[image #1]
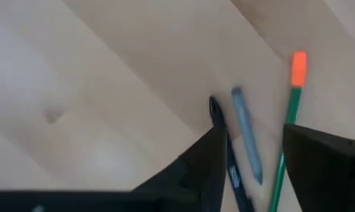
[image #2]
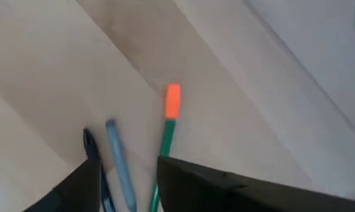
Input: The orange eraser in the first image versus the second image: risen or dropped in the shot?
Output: risen
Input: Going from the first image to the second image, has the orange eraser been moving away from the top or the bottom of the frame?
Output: the top
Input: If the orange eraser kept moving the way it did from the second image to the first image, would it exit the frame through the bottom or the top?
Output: the top
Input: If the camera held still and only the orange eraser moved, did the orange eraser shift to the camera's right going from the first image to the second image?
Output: no
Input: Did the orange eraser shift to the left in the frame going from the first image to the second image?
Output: yes
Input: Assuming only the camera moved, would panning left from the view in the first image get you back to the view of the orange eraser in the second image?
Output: no
